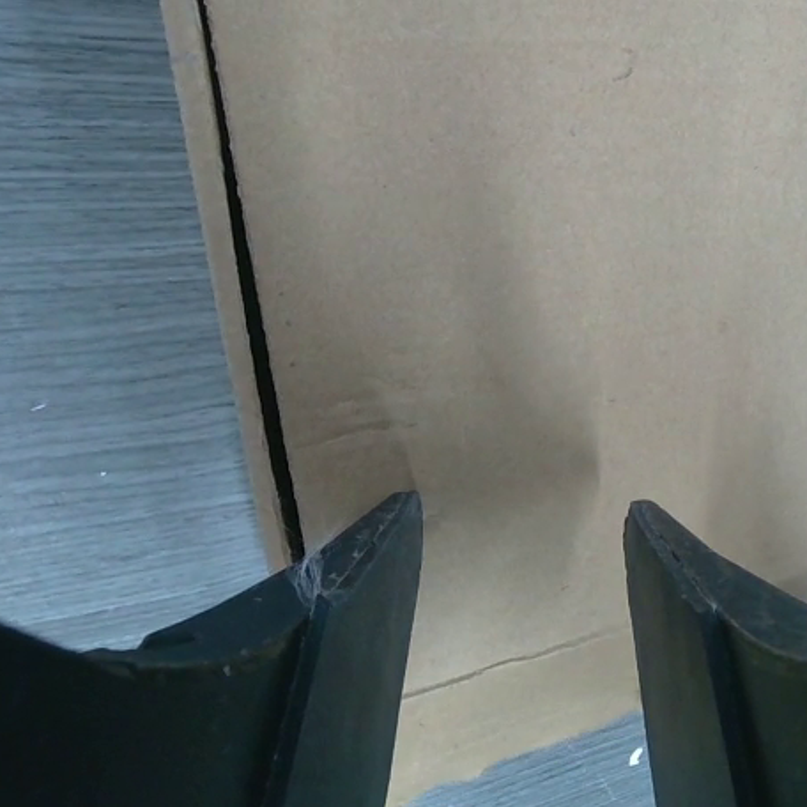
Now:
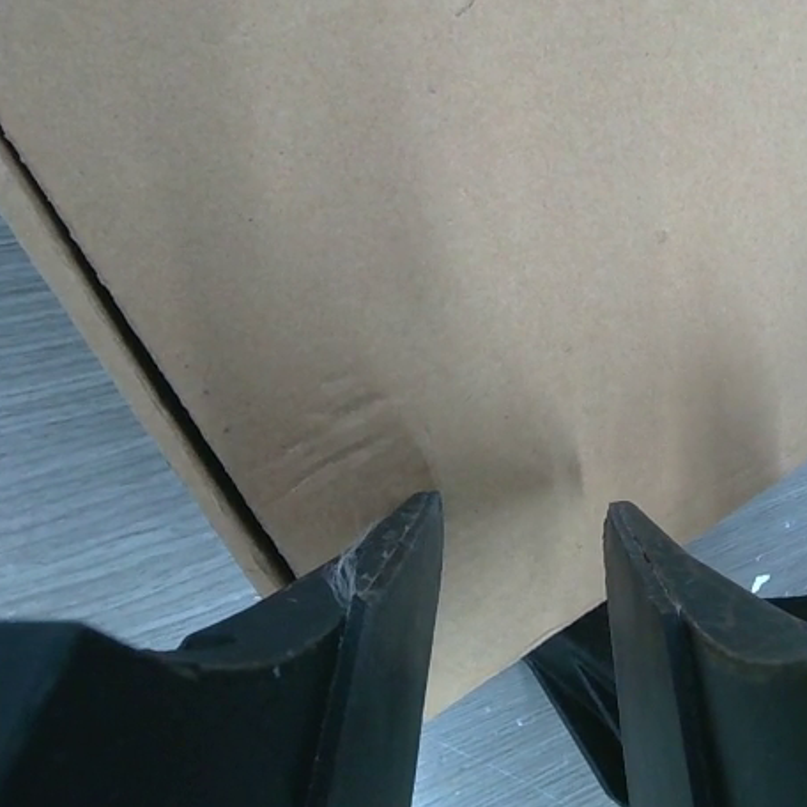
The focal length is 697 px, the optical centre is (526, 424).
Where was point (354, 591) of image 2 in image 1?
on the gripper
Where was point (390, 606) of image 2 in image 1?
on the gripper
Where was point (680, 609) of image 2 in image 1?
on the gripper
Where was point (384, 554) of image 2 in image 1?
on the gripper
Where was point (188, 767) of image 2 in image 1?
on the gripper
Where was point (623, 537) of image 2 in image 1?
on the gripper
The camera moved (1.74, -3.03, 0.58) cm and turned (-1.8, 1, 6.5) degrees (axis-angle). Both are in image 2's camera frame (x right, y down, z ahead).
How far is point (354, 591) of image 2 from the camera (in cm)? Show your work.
Match in image 1: it moves with the camera, so can't triangulate
Estimated depth ≈ 9.2 cm
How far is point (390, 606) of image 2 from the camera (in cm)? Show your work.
Match in image 1: it moves with the camera, so can't triangulate
Estimated depth ≈ 9.6 cm
